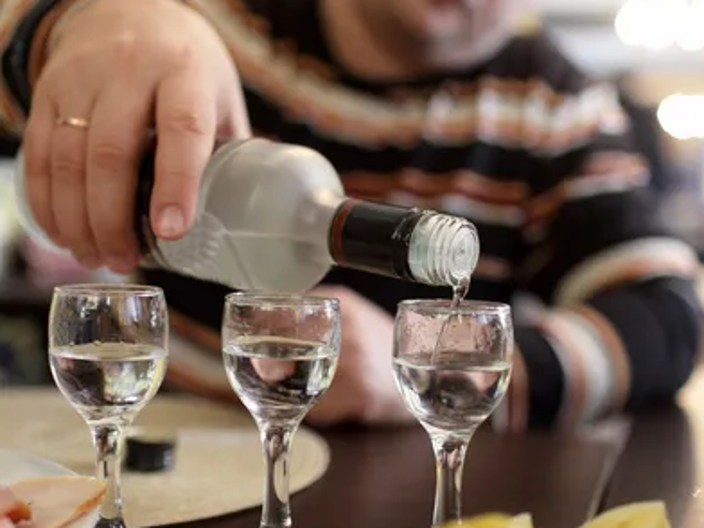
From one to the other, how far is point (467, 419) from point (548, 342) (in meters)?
0.53

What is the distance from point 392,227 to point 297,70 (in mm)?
916

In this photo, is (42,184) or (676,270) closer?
(42,184)

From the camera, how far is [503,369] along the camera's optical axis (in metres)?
0.51

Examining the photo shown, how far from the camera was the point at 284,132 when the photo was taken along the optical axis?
138 cm

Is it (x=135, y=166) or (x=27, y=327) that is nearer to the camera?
(x=135, y=166)

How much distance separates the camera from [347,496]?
2.16 ft

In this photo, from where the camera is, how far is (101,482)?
0.50 metres

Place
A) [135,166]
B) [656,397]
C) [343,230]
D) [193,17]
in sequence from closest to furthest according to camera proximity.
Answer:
[343,230] < [135,166] < [193,17] < [656,397]

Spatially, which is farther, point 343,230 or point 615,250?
point 615,250

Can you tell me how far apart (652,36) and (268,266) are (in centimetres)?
611

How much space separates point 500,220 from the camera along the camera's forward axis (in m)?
1.38

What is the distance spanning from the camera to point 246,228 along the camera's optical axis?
2.07ft

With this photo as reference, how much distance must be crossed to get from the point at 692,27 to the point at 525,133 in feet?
16.7

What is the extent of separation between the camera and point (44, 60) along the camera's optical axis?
32.5 inches

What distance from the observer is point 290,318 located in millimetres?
519

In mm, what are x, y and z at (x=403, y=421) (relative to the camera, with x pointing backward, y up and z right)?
(-931, -147, 48)

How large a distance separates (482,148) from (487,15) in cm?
18

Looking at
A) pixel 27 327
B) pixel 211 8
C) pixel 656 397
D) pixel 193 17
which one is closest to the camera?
pixel 193 17

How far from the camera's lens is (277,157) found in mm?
608

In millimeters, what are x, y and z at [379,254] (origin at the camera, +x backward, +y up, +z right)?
(-527, 5, 15)

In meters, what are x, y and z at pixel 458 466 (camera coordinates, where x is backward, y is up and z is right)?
(-0.53, -0.11, 0.06)

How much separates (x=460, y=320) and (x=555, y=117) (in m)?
0.94
